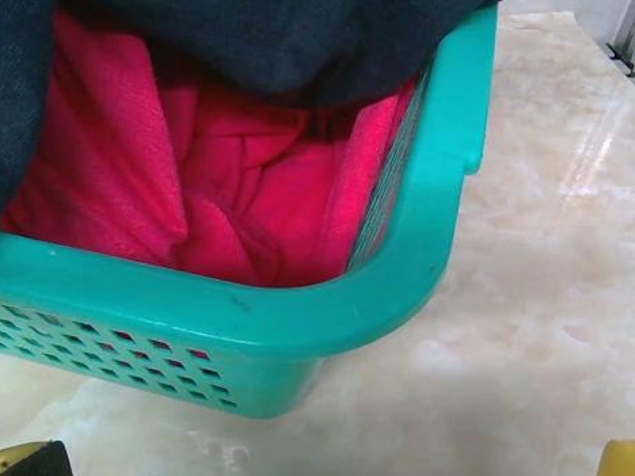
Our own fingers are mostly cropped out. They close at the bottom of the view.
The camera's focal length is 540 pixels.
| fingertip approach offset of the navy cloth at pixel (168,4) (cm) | 9.5 |
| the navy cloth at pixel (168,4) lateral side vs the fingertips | left |
